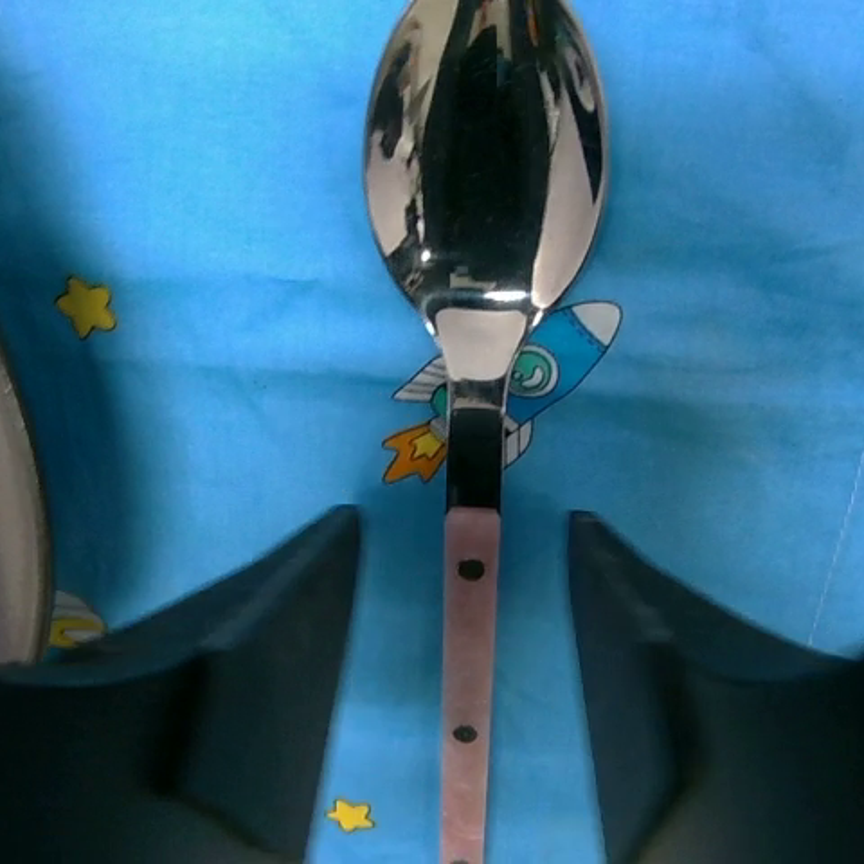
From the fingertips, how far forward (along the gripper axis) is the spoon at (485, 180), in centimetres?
Estimated 2.2cm.

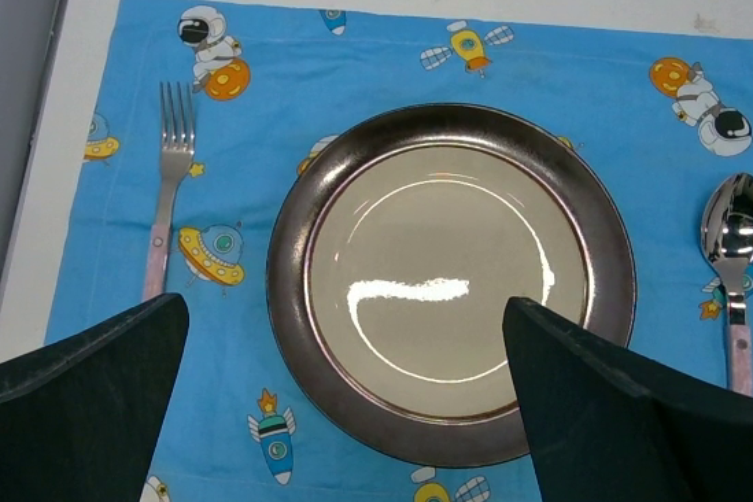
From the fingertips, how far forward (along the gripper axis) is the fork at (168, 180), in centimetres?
Estimated 18.8cm.

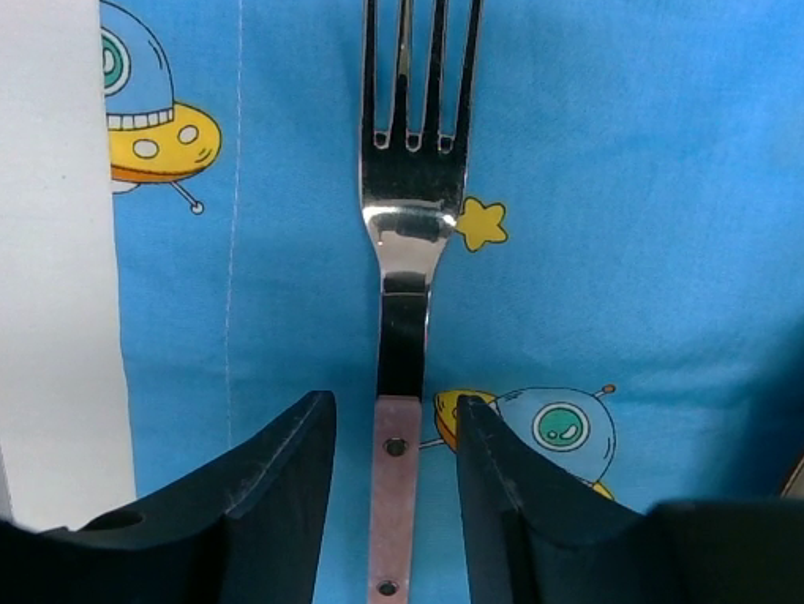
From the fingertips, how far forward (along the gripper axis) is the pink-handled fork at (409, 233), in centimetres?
Estimated 2.3cm.

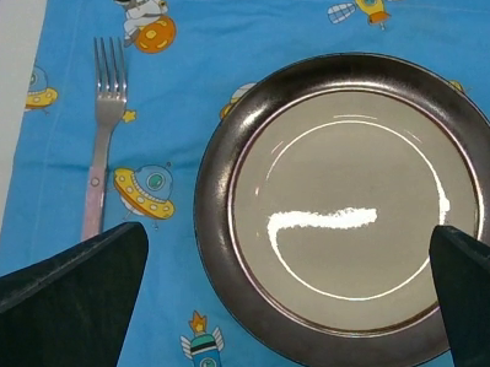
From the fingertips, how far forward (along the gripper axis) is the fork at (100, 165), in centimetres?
Estimated 15.4cm.

